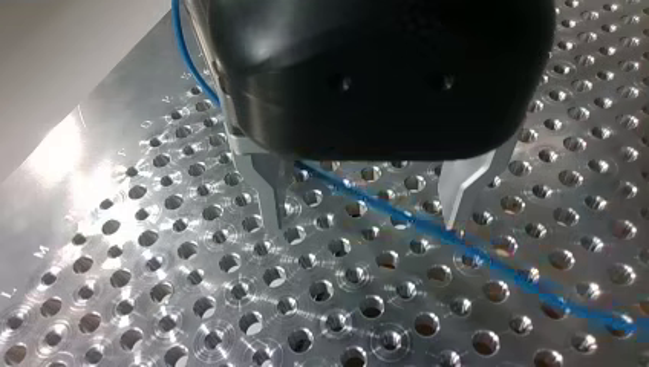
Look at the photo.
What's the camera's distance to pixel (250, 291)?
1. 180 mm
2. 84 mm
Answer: 1
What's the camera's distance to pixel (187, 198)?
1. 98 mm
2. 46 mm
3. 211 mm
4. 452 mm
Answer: 3
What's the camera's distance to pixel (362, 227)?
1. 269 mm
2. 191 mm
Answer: 2
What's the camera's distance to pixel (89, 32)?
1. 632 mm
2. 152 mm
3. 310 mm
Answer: 3
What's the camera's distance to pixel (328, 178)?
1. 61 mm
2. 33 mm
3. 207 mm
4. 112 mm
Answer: 3
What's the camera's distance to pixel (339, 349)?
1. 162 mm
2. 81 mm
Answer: 1
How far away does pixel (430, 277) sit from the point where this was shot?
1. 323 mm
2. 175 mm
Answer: 2
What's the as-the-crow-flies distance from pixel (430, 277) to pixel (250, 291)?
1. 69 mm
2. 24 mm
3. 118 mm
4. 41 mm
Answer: 1
